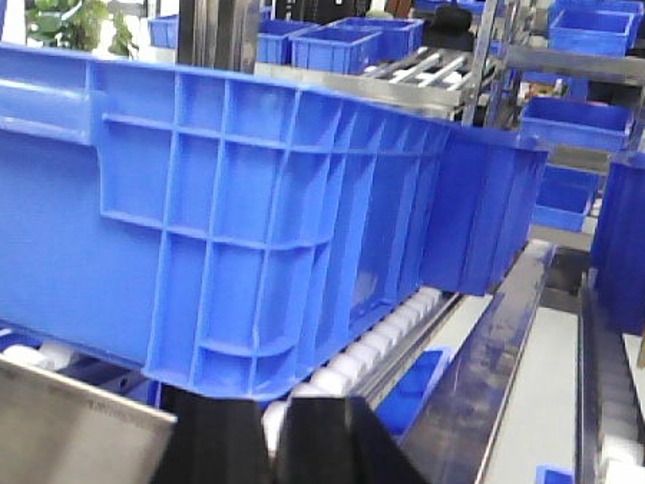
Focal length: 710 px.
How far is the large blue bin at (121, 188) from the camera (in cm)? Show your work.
Real size ≈ 16.9 cm
Edges: (90, 353), (145, 63)
Apparent size = √((145 − 90)² + (353 − 63)²) = 295 px
Distance from the camera = focal length × real size / apparent size = 710 × 16.9 / 295 = 40.7 cm
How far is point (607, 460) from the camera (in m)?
0.42
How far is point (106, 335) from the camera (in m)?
0.41
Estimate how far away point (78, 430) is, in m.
0.34
